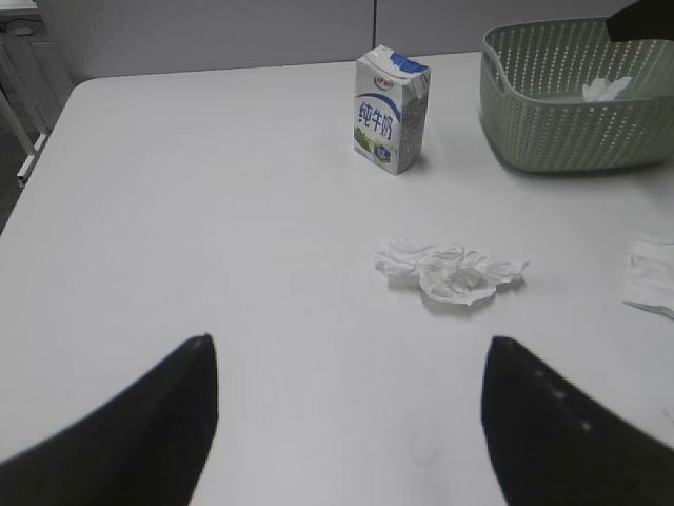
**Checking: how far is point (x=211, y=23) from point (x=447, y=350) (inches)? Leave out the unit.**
19.1

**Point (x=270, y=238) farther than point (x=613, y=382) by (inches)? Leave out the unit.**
4.0

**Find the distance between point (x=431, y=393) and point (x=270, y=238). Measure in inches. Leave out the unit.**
7.9

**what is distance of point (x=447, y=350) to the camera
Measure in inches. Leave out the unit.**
15.5

